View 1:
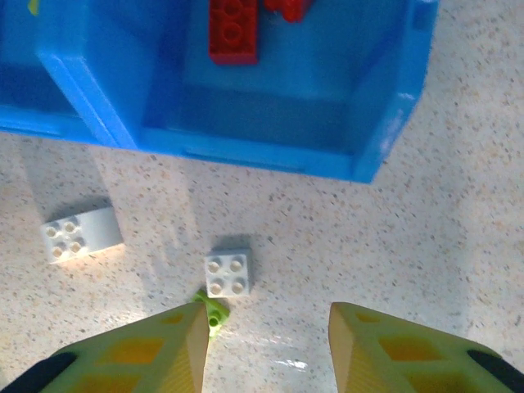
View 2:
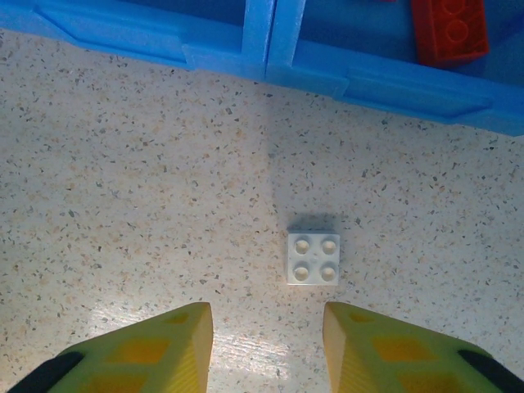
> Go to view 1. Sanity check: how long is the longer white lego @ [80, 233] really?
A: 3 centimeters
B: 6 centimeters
B
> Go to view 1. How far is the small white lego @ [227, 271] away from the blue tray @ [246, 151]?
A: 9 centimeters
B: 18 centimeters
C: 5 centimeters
A
